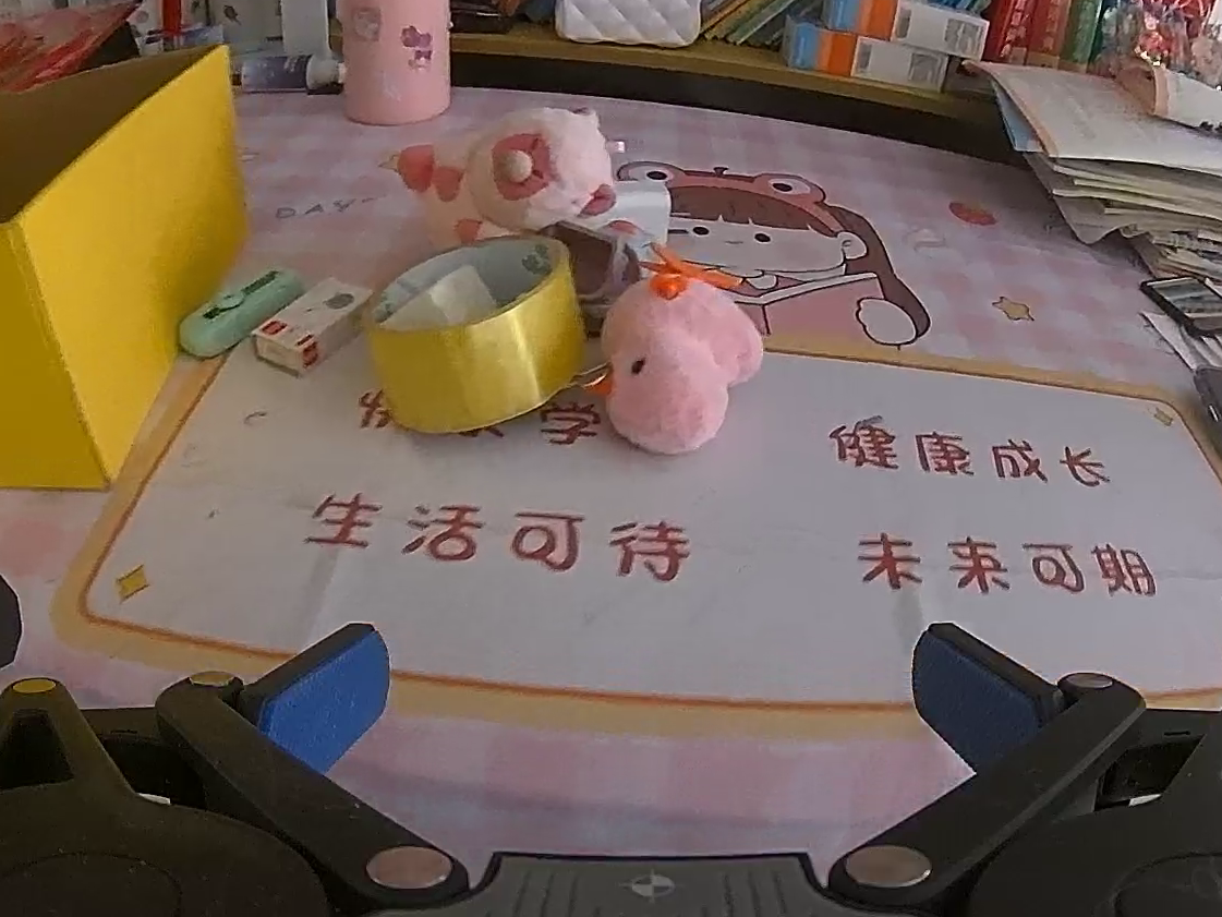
Would the open yellow cardboard box at pixel (x=1, y=303) need to be nudged right or left to be horizontally centred in the image? right
The larger pink spotted plush at pixel (x=519, y=172) stays put; if you carried the open yellow cardboard box at pixel (x=1, y=303) there, would you move it right or left across the image? right
To get the pink duck plush at pixel (x=677, y=369) onto the larger pink spotted plush at pixel (x=519, y=172), is the required image direction down or up? up
Which way along the image's horizontal axis does the mint-green case at pixel (x=241, y=311) need to go to meet the open yellow cardboard box at pixel (x=1, y=303)? Reply with left or right. left
The gold tape roll stays where it is. Does the open yellow cardboard box at pixel (x=1, y=303) need to be moved left or right to reach it? right
Assuming the camera doesn't move, which way should the pink cylinder be pushed sideways so it sits in the horizontal centre of the image? right
camera frame: the location of the gold tape roll at pixel (x=481, y=352) relative to the pink duck plush at pixel (x=677, y=369), as left/right, up/down, forward/back distances? Report lengths in inches. 2.8 to the left, 0.2 up, 0.4 back
Is the gold tape roll narrow enough to go between the gripper's fingers at their full opening of 7 inches? (yes/no) yes
